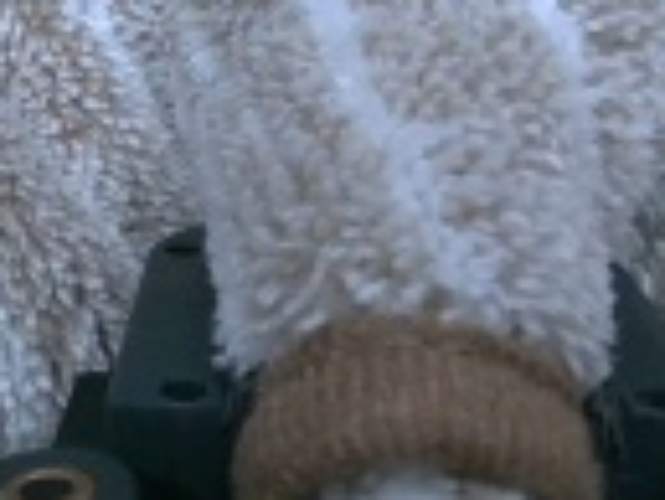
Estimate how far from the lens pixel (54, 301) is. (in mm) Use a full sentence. The distance between the lens and pixel (54, 301) is 95 millimetres.
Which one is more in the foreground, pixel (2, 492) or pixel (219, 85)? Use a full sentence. Weighing pixel (2, 492) against pixel (219, 85) for camera distance, the nearer is pixel (2, 492).
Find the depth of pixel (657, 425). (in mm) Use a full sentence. Pixel (657, 425) has a depth from the camera of 76 millimetres.
